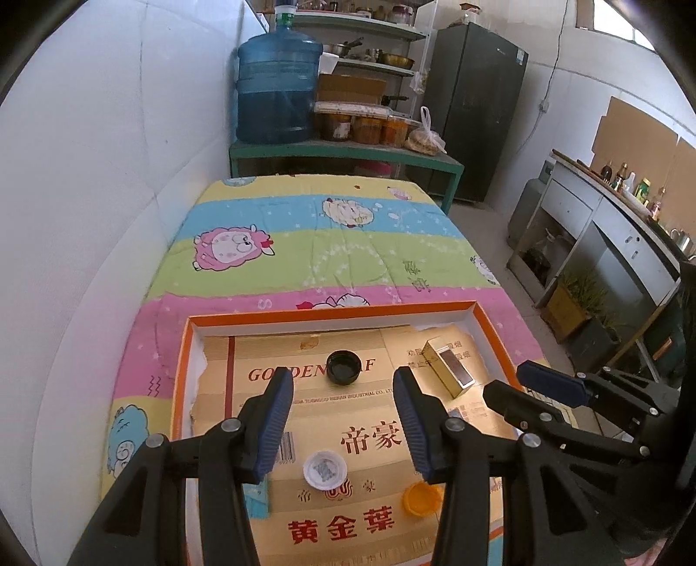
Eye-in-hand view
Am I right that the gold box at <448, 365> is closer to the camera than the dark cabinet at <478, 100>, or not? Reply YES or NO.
YES.

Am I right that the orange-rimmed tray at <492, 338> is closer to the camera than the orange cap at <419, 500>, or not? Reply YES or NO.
NO.

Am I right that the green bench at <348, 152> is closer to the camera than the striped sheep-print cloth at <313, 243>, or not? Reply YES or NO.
NO.

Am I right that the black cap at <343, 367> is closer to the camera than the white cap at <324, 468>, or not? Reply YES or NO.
NO.

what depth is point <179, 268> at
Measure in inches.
11.9 in.

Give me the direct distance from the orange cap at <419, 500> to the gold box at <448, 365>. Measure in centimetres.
12.1 cm.

